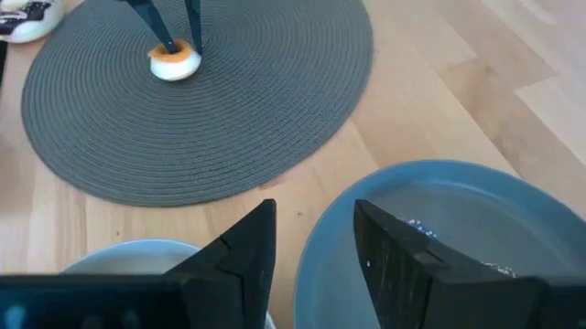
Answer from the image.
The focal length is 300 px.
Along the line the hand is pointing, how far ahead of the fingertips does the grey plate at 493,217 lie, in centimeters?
Close to 8.3 cm.
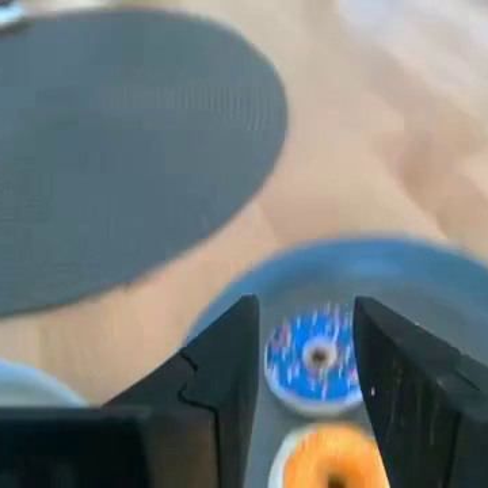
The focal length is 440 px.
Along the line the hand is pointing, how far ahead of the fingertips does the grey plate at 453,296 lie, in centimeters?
Close to 11.2 cm.
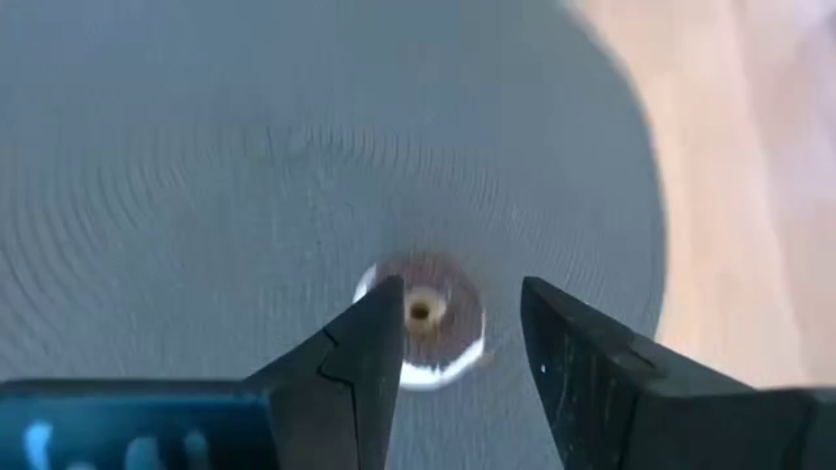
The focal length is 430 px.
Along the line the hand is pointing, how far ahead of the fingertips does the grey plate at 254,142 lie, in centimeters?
Close to 10.7 cm.
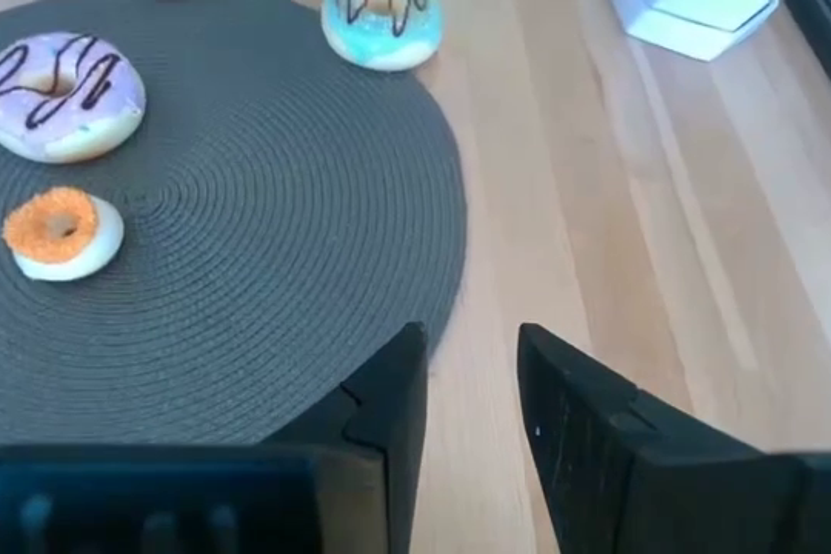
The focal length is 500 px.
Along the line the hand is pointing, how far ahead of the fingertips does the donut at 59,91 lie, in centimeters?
Close to 19.9 cm.
